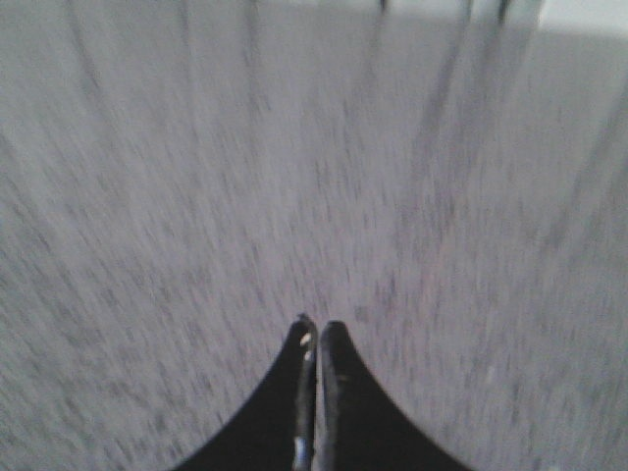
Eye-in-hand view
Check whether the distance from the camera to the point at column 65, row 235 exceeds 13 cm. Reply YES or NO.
YES
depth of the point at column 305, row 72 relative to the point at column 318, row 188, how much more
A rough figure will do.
13 cm
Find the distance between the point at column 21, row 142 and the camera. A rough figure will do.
30 cm
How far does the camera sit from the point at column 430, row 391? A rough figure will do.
19 cm
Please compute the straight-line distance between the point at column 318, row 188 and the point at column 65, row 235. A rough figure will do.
14 cm
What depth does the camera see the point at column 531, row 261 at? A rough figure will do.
25 cm
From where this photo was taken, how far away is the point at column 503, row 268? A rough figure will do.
24 cm
